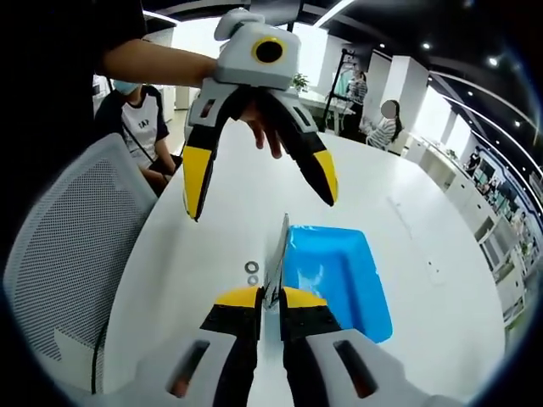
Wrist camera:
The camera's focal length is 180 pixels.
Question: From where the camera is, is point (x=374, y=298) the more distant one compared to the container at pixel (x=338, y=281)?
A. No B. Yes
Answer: A. No

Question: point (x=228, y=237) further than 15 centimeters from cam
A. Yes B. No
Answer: A. Yes

